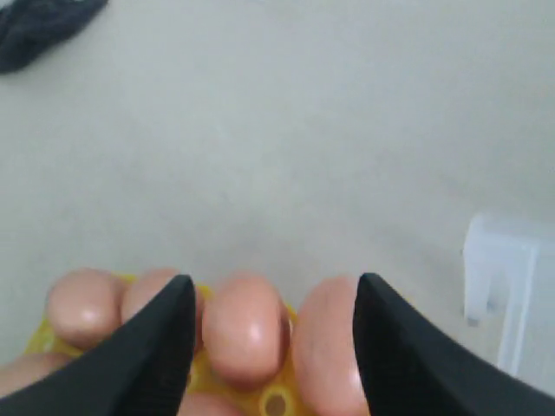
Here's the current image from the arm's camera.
Is the tool tip closer to the brown egg at pixel 83,302 or the yellow tray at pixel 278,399? The yellow tray
